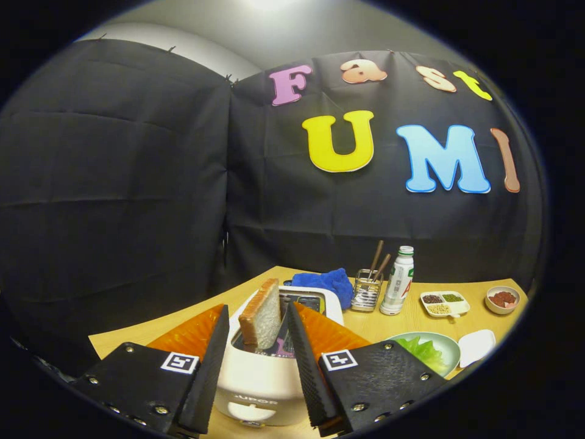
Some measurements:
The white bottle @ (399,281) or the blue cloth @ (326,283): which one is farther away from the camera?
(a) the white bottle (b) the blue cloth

(b)

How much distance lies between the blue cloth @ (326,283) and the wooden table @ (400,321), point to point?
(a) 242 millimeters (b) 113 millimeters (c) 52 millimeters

(a)

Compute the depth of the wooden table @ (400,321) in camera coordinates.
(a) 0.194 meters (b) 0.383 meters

(b)

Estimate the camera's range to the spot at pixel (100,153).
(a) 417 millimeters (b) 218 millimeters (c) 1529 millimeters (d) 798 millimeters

(a)

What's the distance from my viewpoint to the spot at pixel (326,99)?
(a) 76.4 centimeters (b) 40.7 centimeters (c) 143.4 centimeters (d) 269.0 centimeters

(a)

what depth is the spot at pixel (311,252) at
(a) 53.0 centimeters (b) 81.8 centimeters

(b)

